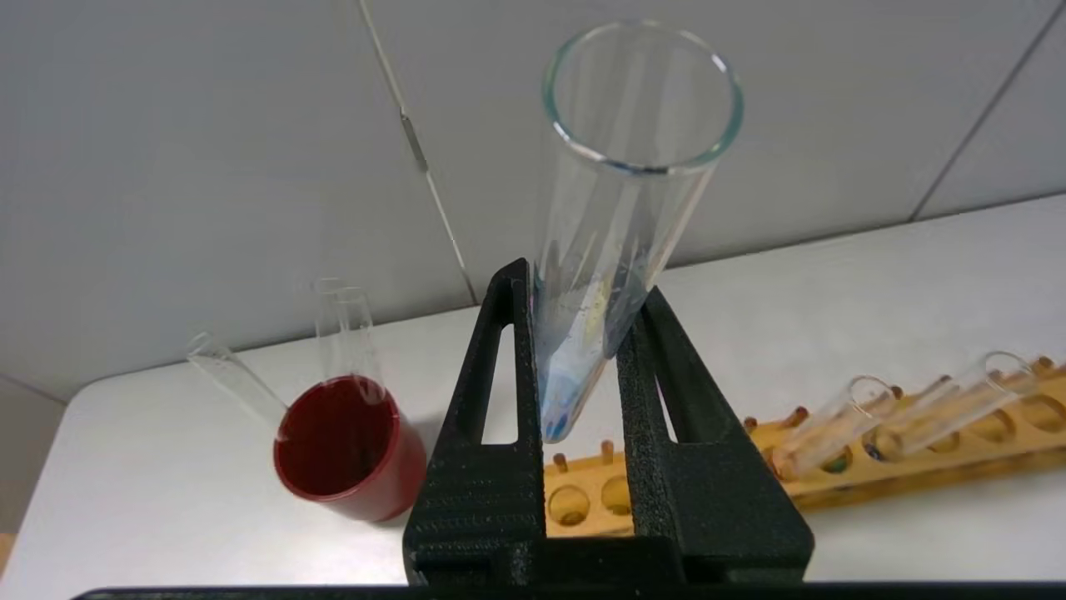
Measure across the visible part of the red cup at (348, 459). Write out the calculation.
Actual size ~ 8.1 cm
Edge pixels: (330, 508), (378, 385)
Size in pixels = sqrt((378 - 330)**2 + (508 - 385)**2) = 132 px
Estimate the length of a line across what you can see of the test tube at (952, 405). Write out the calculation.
Actual size ~ 2.8 cm
Edge pixels: (939, 380), (963, 426)
Size in pixels = sqrt((963 - 939)**2 + (426 - 380)**2) = 52 px
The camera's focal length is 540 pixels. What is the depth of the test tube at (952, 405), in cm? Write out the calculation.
Depth = focal length * actual size / size in pixels = 540 * 2.8 / 52 = 29.1 cm
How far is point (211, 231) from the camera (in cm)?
38.1
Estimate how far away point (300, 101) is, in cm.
31.4
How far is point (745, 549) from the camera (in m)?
0.07
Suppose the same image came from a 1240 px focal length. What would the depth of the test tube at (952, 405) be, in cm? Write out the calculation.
Depth = focal length * actual size / size in pixels = 1240 * 2.8 / 52 = 66.8 cm
